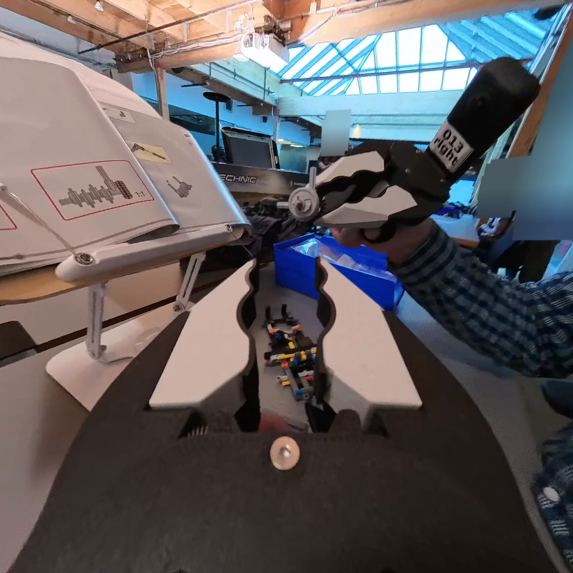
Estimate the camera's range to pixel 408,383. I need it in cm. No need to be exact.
7 cm
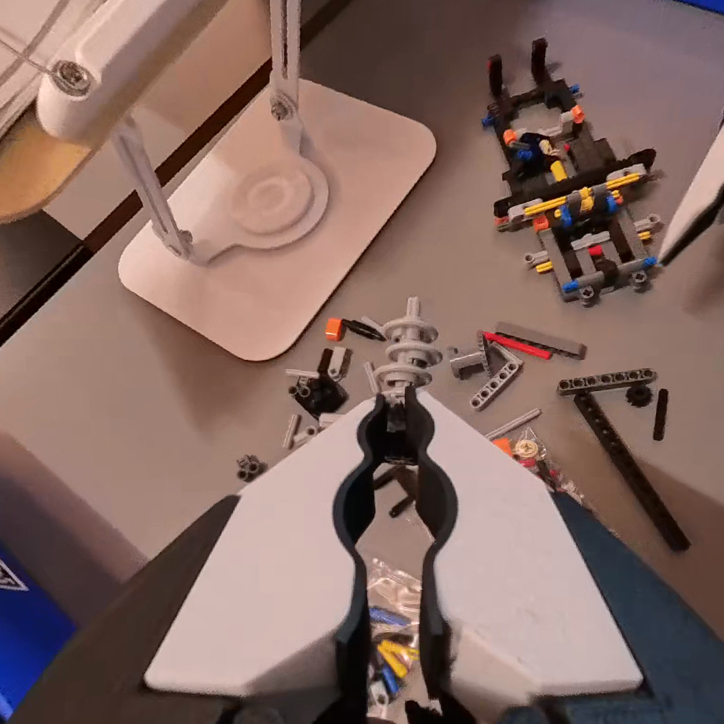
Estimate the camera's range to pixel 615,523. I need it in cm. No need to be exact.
26 cm
